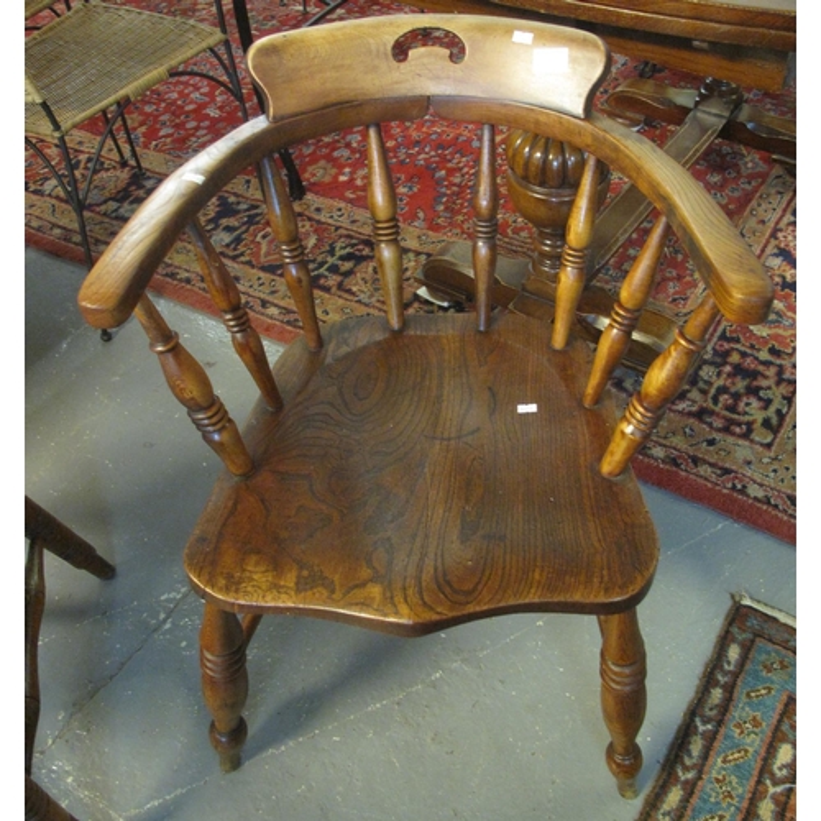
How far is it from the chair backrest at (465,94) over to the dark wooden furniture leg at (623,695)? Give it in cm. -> 67 cm.
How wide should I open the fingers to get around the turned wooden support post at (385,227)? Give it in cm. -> 3 cm.
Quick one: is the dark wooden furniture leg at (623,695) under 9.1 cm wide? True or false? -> True.
